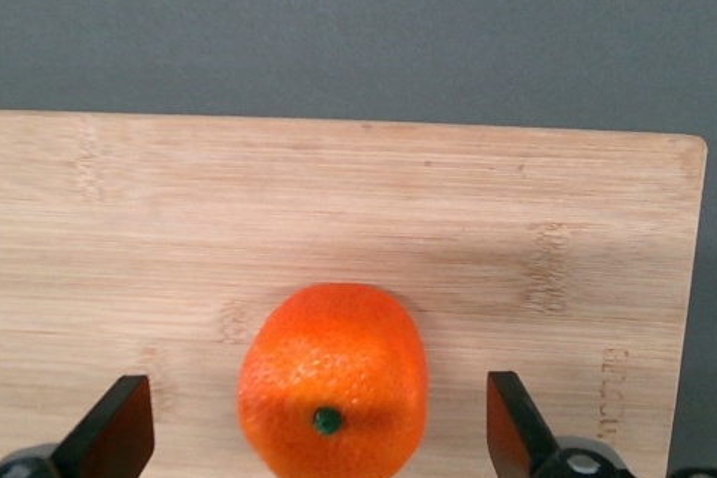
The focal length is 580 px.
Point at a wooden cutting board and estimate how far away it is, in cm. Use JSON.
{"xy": [74, 250], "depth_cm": 23.5}
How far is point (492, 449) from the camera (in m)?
0.15
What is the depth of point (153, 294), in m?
0.23
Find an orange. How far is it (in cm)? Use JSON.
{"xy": [334, 379], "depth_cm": 17.7}
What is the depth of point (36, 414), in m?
0.25
